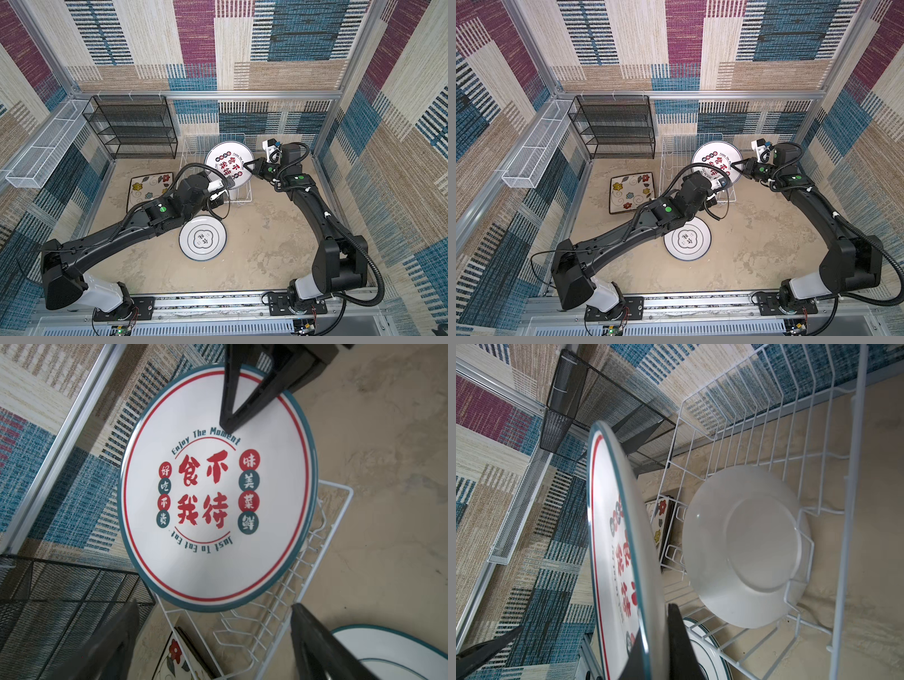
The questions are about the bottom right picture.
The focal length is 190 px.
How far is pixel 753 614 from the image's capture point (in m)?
0.233

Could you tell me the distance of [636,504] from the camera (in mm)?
76

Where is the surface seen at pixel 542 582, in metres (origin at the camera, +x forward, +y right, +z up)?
(0.663, -0.518, -0.249)

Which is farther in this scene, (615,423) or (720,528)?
(615,423)

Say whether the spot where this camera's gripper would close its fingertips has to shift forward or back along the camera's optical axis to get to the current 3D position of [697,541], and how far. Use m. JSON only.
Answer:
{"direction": "forward", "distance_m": 0.128}

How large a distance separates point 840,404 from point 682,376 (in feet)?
0.972

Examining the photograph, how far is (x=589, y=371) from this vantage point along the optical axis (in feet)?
1.252

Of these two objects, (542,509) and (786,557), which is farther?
(542,509)

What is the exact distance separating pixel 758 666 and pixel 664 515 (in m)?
0.356

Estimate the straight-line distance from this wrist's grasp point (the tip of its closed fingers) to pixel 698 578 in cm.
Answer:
13.6

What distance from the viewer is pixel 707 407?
47.9 centimetres

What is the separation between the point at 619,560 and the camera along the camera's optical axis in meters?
0.160

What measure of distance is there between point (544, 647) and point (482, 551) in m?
0.399

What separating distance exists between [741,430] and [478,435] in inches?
31.48

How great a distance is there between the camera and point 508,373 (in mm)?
507

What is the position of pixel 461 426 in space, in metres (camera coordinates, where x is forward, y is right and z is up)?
(0.518, -0.678, 0.248)

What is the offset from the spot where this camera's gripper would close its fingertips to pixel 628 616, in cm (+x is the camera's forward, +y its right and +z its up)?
(5.6, -3.2, -2.9)

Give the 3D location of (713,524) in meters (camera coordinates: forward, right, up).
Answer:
(0.225, 0.037, -0.013)

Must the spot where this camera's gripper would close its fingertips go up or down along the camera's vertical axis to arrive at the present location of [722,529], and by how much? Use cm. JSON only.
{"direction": "up", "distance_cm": 3.0}

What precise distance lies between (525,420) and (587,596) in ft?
2.233

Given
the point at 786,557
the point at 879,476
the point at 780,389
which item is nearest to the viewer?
the point at 786,557

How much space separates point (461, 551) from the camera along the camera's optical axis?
521 millimetres

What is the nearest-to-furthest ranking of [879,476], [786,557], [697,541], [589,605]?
[697,541], [786,557], [879,476], [589,605]

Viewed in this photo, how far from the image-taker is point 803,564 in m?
0.262

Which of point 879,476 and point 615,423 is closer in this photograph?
point 879,476

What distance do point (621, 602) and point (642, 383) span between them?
19.01 inches

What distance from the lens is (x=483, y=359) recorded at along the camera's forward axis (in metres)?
0.474
